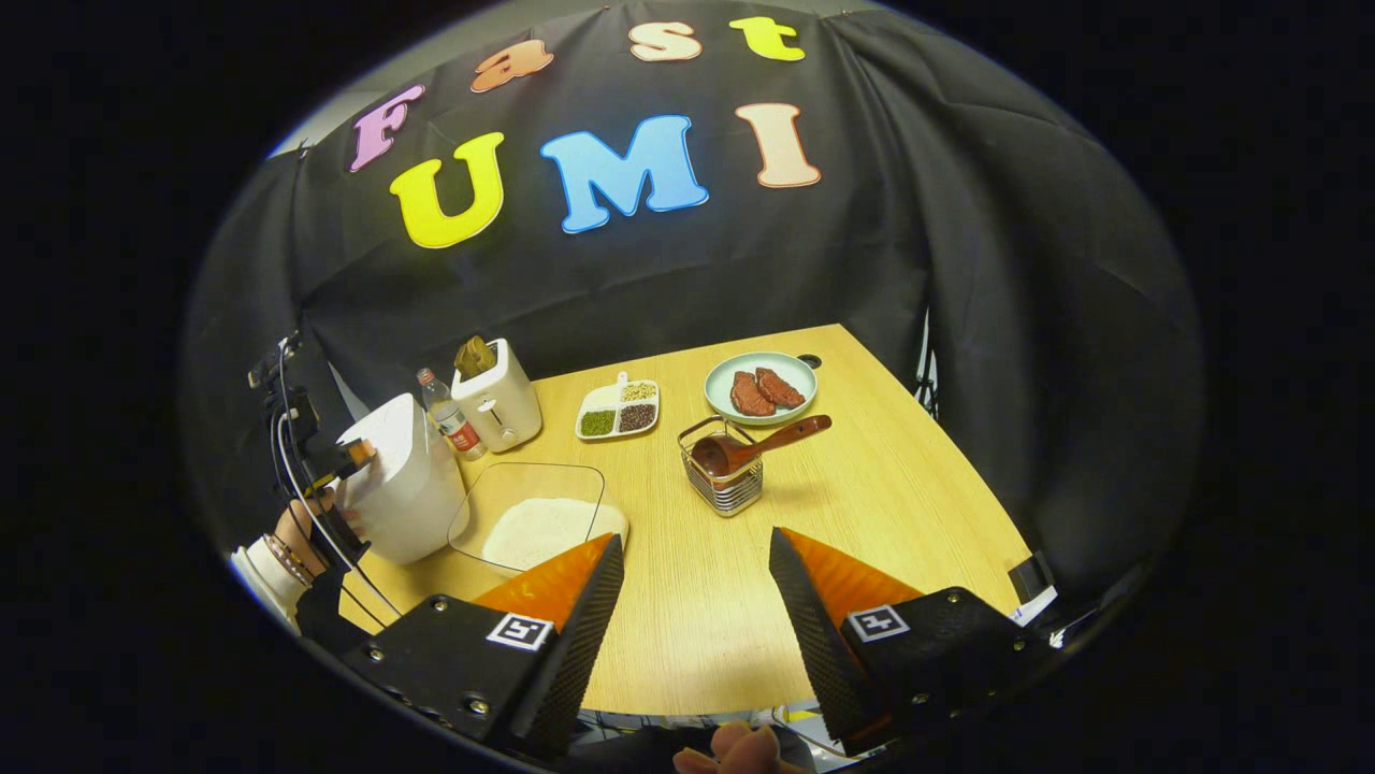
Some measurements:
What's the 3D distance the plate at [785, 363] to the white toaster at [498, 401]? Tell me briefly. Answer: About 537mm.
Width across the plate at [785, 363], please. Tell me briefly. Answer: I'd estimate 204mm.
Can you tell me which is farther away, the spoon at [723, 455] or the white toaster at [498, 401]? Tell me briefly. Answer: The white toaster is more distant.
